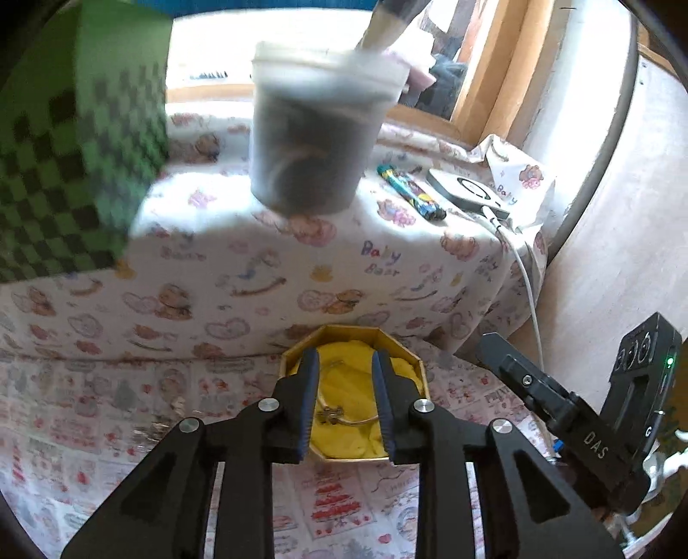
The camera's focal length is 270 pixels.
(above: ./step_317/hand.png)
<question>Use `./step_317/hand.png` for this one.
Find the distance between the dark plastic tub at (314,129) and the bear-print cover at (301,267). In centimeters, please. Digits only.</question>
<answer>8.4</answer>
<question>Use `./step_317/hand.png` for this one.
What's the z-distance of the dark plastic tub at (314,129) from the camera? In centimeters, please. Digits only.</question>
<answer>12.1</answer>
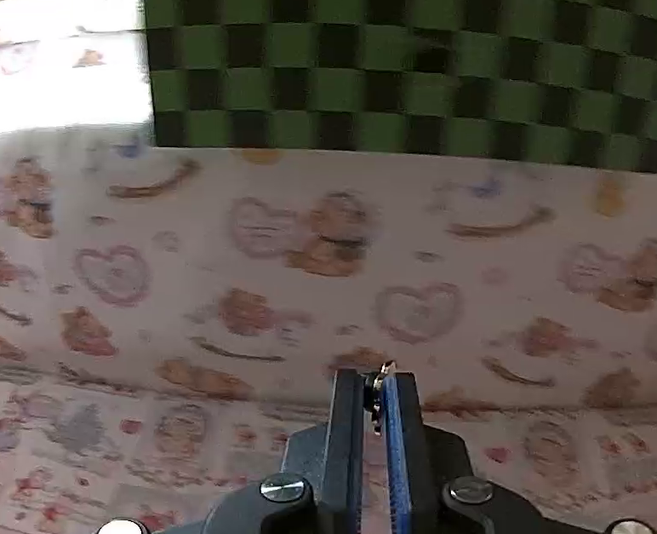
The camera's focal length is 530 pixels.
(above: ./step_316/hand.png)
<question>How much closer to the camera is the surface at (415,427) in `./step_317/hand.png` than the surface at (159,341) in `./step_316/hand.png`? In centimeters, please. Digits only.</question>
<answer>16.2</answer>
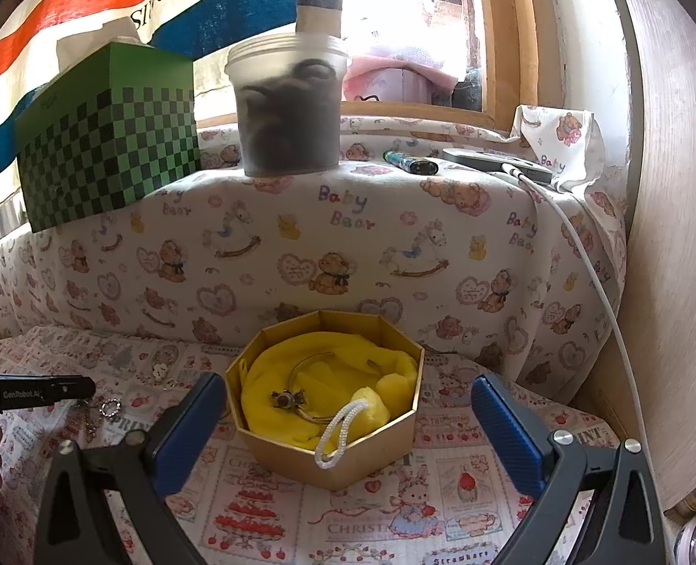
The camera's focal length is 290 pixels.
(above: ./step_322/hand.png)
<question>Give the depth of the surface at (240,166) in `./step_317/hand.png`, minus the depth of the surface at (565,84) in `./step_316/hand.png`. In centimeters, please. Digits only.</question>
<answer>4.9</answer>
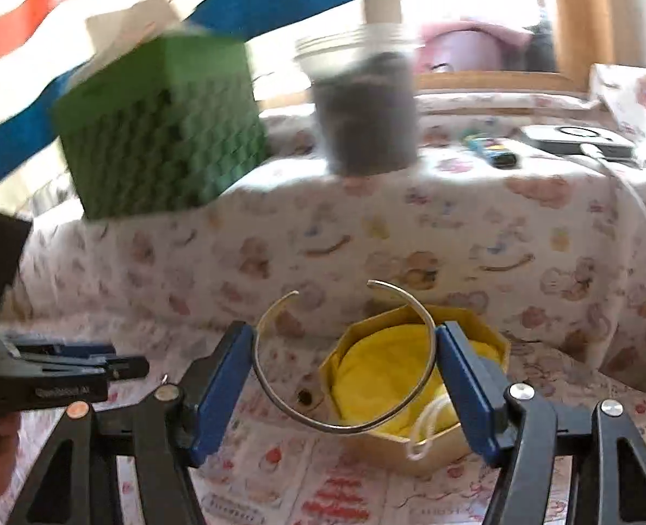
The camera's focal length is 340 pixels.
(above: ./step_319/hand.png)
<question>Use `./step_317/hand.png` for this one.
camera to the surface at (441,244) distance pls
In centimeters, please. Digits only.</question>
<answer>18.6</answer>
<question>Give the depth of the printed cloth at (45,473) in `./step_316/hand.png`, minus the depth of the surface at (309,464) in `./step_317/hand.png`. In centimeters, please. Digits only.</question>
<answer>2.7</answer>
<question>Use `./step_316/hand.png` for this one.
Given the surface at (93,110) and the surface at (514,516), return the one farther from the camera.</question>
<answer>surface at (93,110)</answer>
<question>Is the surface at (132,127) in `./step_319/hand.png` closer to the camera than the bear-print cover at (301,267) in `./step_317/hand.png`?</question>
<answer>no</answer>
